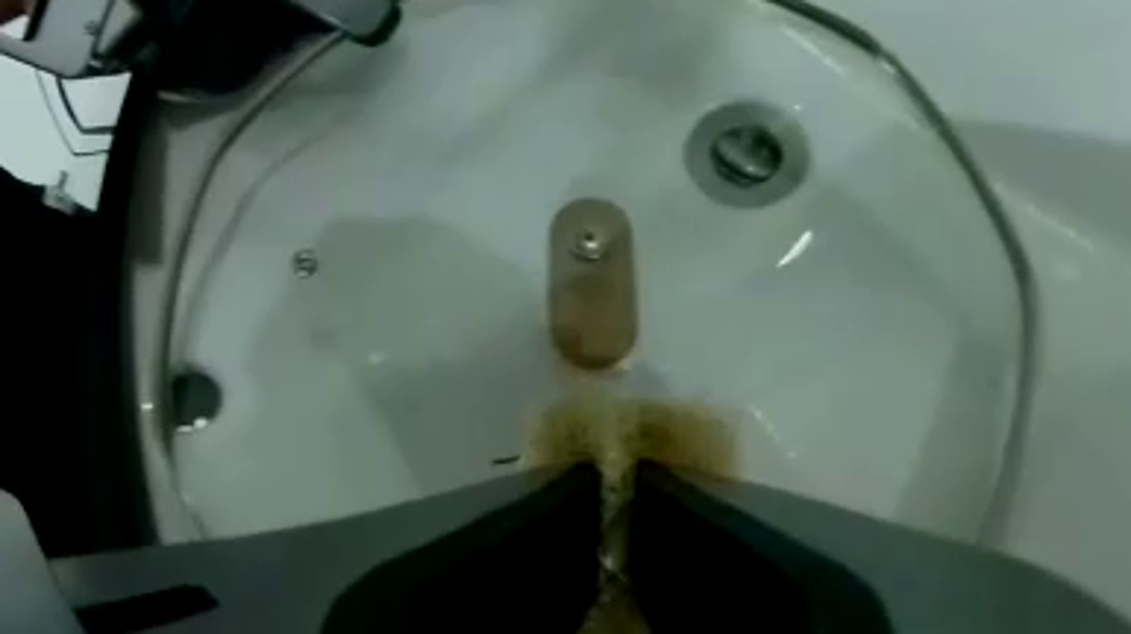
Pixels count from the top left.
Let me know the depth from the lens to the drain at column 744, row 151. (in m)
The estimated depth of the drain at column 744, row 151 from the camera is 0.210 meters.
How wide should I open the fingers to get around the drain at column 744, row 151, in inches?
From the image, the width of the drain at column 744, row 151 is estimated at 2.3 inches.
